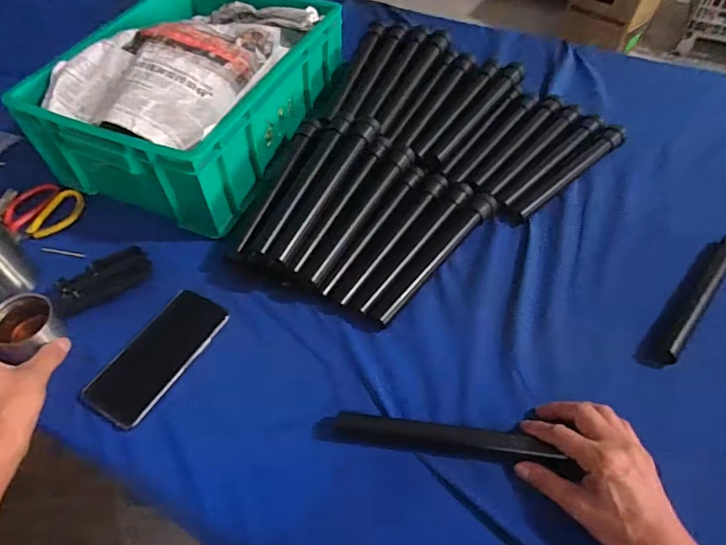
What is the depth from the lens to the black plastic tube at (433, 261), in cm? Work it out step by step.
Edge pixels: (490, 195), (371, 319)
Actual size across the line of sight ≈ 21.4 cm
Size in pixels = √((490 − 371)² + (319 − 195)²) = 172 px
Focal length ≈ 490 px
Depth = focal length × actual size / size in pixels = 490 × 21.4 / 172 = 61.0 cm
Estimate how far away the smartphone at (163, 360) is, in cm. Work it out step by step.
Edge pixels: (101, 417), (216, 303)
Actual size across the line of sight ≈ 18.4 cm
Size in pixels = √((216 − 101)² + (417 − 303)²) = 162 px
Depth = focal length × actual size / size in pixels = 490 × 18.4 / 162 = 55.7 cm
